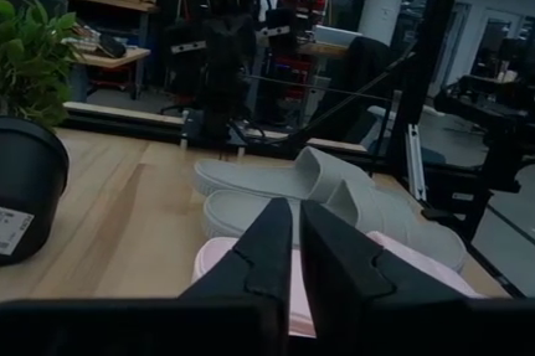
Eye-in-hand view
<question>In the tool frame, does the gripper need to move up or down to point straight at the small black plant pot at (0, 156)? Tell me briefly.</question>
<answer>It's down.</answer>
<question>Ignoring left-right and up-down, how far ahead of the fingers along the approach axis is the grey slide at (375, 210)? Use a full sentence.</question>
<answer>The approach-axis offset between the TCP and the grey slide at (375, 210) is 0.238 m.</answer>
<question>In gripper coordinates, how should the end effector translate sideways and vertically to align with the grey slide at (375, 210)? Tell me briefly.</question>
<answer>Move the gripper 0.098 m right and 0.123 m down.</answer>
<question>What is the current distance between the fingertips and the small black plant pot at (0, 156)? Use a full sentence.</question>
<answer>The small black plant pot sits 0.343 m from the gripper's fingertips.</answer>
